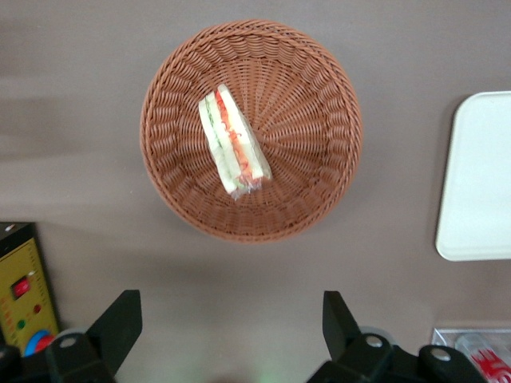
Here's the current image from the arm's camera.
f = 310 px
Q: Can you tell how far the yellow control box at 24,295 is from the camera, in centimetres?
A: Roughly 48.5 centimetres from the viewpoint.
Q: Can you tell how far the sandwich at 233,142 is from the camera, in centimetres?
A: Roughly 36.6 centimetres from the viewpoint.
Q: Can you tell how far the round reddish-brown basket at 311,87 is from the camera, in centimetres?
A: Roughly 42.4 centimetres from the viewpoint.
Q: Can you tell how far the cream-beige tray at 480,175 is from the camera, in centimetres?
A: Roughly 47.3 centimetres from the viewpoint.
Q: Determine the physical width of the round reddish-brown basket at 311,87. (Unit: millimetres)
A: roughly 289 millimetres
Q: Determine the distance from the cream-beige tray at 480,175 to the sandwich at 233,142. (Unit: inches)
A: About 15.2 inches apart.
